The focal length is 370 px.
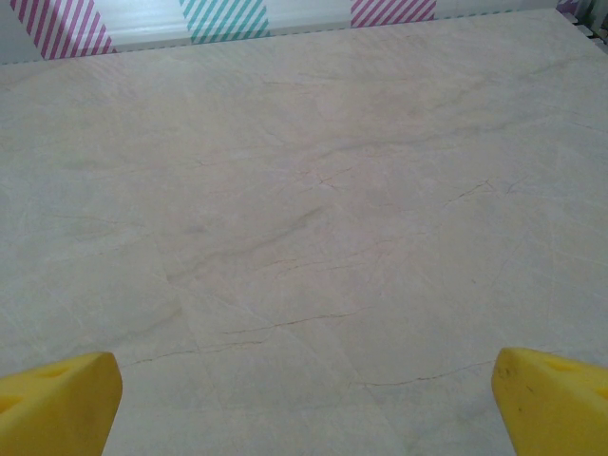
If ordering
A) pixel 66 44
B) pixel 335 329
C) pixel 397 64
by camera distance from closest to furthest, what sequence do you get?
pixel 335 329, pixel 397 64, pixel 66 44

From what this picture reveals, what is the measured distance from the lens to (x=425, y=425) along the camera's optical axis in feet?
0.476

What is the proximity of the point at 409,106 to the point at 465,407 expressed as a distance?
0.213 meters

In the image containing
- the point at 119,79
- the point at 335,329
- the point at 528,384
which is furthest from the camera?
the point at 119,79

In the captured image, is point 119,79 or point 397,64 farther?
point 119,79

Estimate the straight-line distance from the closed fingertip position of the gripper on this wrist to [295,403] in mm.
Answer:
72

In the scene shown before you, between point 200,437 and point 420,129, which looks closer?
point 200,437

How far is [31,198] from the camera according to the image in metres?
0.254

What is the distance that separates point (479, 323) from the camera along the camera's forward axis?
169 millimetres

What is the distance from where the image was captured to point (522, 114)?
0.871ft

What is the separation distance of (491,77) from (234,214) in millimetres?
237

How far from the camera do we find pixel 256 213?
22.6 cm

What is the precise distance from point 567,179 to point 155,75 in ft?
1.130

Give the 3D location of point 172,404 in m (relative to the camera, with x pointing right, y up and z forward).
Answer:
(-0.054, -0.075, 0.159)

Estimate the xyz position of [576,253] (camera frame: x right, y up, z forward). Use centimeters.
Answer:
(14.1, -1.2, 18.8)

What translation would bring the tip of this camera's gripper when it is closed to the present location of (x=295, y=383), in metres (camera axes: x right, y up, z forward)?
(-0.003, -0.031, 0.067)

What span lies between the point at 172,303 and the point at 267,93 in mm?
198

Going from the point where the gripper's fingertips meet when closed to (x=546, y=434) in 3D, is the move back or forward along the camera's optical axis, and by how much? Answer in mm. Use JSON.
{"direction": "back", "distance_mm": 18}

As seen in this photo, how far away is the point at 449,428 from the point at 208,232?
0.508 feet

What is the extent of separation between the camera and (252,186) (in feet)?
0.791

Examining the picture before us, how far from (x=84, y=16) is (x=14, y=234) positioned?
275 millimetres

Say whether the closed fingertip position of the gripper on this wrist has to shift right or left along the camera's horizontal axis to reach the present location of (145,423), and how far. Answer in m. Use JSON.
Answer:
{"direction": "left", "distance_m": 0.066}

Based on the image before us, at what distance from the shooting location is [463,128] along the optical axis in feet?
0.856

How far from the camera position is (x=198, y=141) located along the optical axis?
0.912 feet

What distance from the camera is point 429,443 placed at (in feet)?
0.462

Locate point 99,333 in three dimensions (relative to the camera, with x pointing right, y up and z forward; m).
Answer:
(-0.099, -0.052, 0.183)
